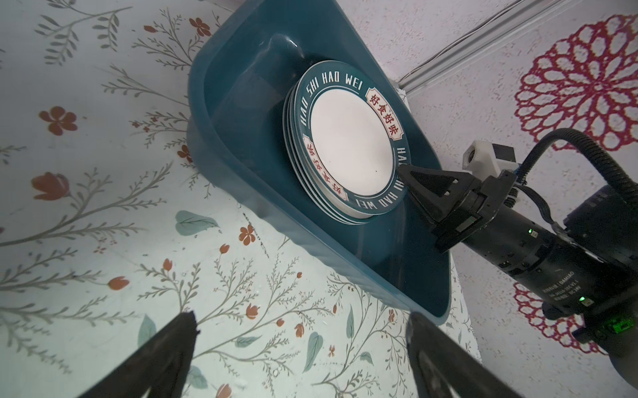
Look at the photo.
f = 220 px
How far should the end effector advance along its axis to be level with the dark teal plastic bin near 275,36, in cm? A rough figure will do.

about 25 centimeters

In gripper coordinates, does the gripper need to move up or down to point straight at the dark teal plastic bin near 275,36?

up

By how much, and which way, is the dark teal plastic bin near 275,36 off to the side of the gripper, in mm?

left: 24 millimeters

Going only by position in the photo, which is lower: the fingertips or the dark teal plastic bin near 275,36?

the fingertips

